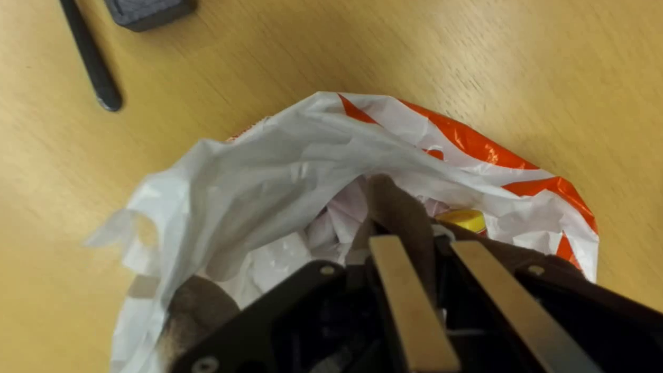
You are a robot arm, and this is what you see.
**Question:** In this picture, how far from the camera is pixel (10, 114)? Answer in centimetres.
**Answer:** 30.4

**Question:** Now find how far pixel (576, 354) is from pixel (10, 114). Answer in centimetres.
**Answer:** 38.5

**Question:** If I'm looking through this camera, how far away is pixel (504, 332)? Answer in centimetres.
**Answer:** 8.9

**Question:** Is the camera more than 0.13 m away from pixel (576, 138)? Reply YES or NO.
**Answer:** YES

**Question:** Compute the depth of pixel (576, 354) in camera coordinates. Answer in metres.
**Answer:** 0.074

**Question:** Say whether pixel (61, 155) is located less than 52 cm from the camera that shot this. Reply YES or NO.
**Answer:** YES

